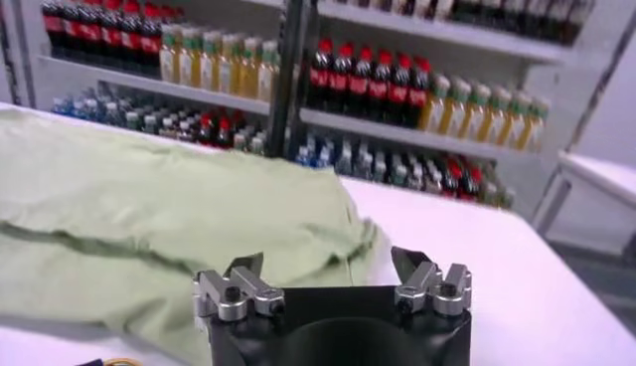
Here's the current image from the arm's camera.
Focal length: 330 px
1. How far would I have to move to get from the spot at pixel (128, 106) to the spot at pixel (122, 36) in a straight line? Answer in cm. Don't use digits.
twenty-nine centimetres
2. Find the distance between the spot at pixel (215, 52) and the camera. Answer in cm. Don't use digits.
one hundred seventeen centimetres
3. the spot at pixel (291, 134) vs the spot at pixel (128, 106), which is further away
the spot at pixel (128, 106)
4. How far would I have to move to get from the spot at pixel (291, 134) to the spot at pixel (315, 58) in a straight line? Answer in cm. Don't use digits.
twenty-eight centimetres
